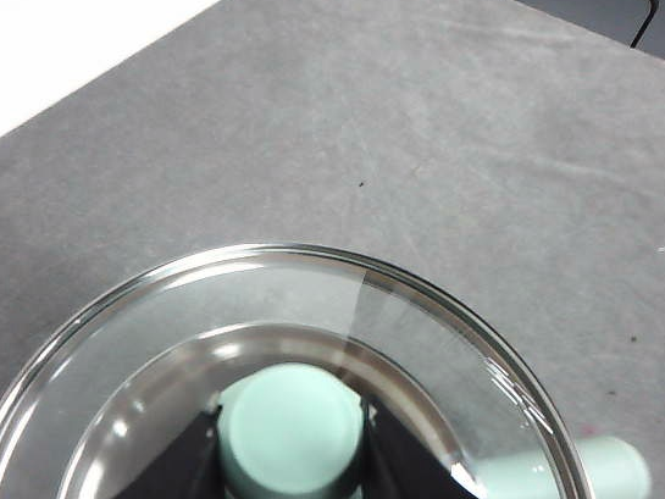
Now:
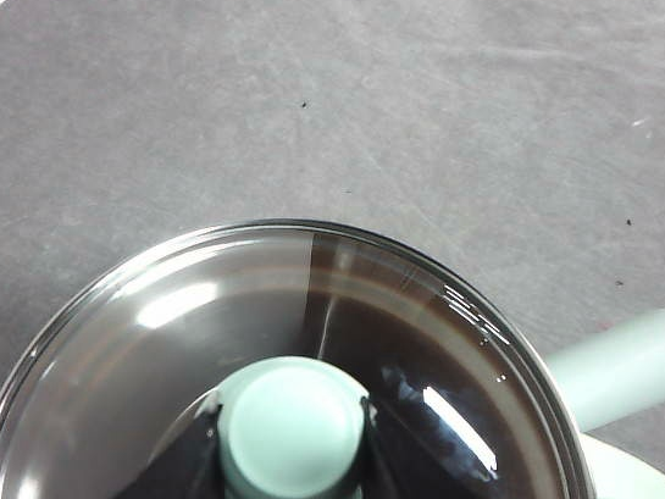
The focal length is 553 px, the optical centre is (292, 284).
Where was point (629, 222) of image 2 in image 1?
[633, 339]
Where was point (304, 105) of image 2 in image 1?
[361, 184]
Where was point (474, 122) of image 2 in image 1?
[509, 224]
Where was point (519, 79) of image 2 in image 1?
[559, 191]
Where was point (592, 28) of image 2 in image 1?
[640, 154]
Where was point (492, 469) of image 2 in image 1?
out of view
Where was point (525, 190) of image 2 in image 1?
[542, 293]
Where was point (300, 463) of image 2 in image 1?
moved
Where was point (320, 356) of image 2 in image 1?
hidden
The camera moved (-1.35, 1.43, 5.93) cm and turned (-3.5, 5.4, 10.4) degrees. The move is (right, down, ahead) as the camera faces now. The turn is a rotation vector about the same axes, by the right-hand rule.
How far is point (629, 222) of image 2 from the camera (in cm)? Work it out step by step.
Match in image 1: (633, 339)
Lens distortion: small
With the camera's turn undone = (633, 339) rotated by (3.5, -5.4, -10.4) degrees = (566, 249)
Parallax in x = 566 − 629 = -63 px
Pixels from centre = 566 − 292 = 274 px
Depth = (focal length × move right − pixels from centre × move ahead) / parallax = (553 × (-1.35) − 274 × 5.93) / (-63) = (-746.55 − 1624.82) / (-63) = -2371.37 / (-63) = 37.6 cm
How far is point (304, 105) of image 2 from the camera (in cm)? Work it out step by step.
Match in image 1: (361, 184)
Lens distortion: small
With the camera's turn undone = (361, 184) rotated by (3.5, -5.4, -10.4) degrees = (287, 143)
Parallax in y = 143 − 105 = 38 px
Pixels from centre = 143 − 284 = -141 px
Depth = (focal length × move down − pixels from centre × move ahead) / parallax = (553 × 1.43 − (-141) × 5.93) / 38 = (790.79 − (-836.13)) / 38 = 1626.92 / 38 = 42.8 cm
